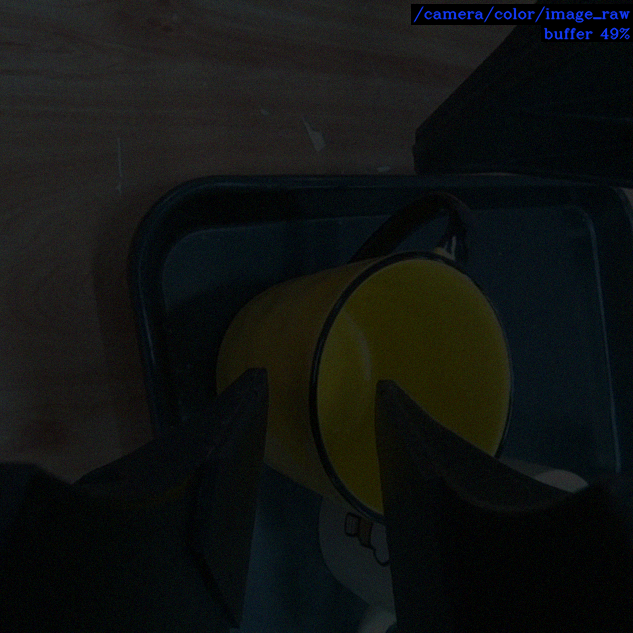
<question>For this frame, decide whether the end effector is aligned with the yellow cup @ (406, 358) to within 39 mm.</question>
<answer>Nope</answer>
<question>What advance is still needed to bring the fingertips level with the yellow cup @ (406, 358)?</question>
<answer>About 51 mm, forward only.</answer>
